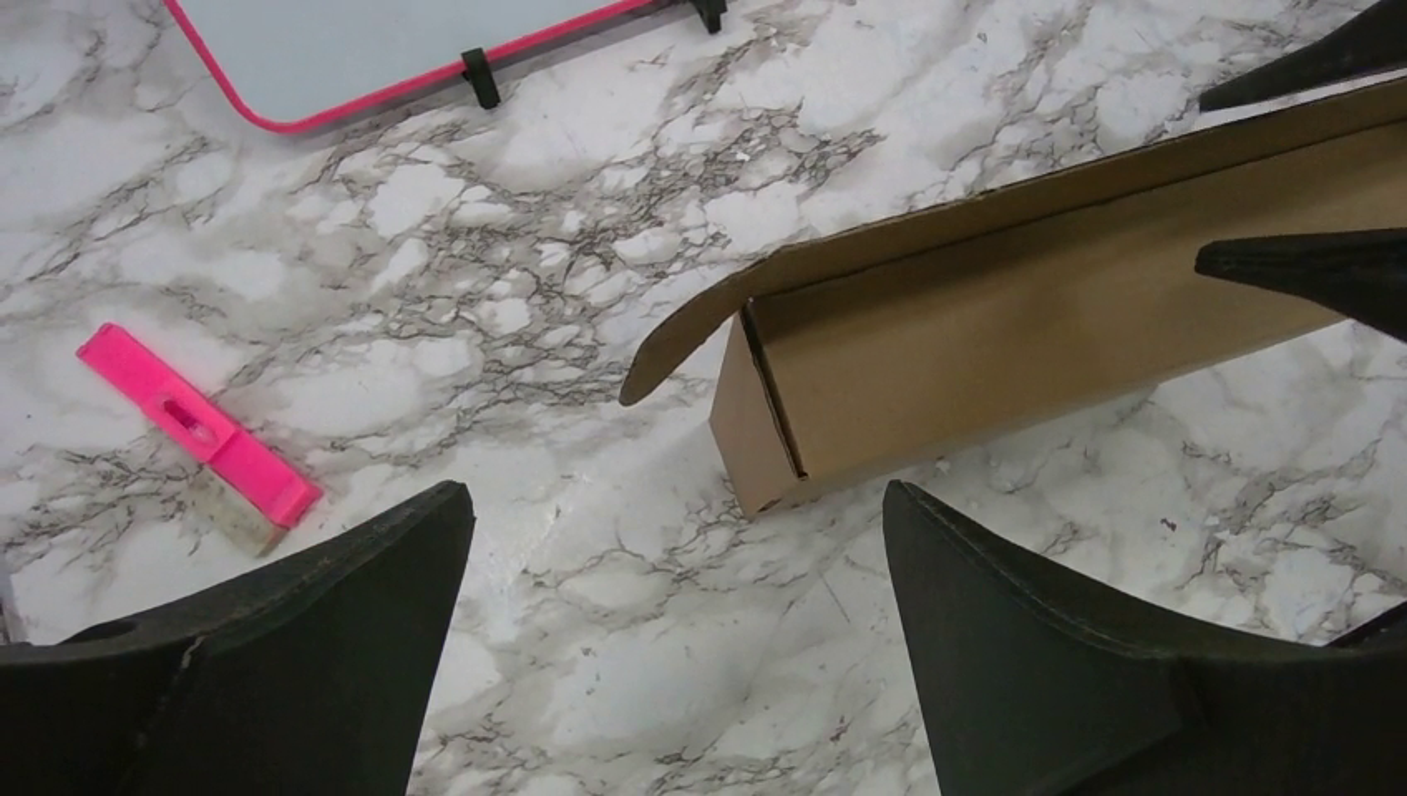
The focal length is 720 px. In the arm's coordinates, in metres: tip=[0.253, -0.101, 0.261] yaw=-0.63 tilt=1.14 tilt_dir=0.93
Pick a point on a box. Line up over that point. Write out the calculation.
Box: pixel (934, 327)
Going straight down, the gripper lands at: (680, 563)
Error right in the image ~ 0.081 m
Error up in the image ~ 0.063 m
Image right, in the arm's axes = (cos(yaw), sin(yaw)) = (cos(-0.63), sin(-0.63)) = (0.808, -0.589)
Image up, in the arm's axes = (-sin(yaw), cos(yaw)) = (0.589, 0.808)
Move = error right * image right + error up * image up = 0.081 * (0.808, -0.589) + 0.063 * (0.589, 0.808) = (0.103, 0.003) m
Goal = tip + move = (0.253, -0.101) + (0.103, 0.003) = (0.356, -0.098) m
Distance to move = sqrt(0.103**2 + 0.003**2) = 0.103 m
Already lined up (within 0.02 m)? 0.103 >= 0.02, so no
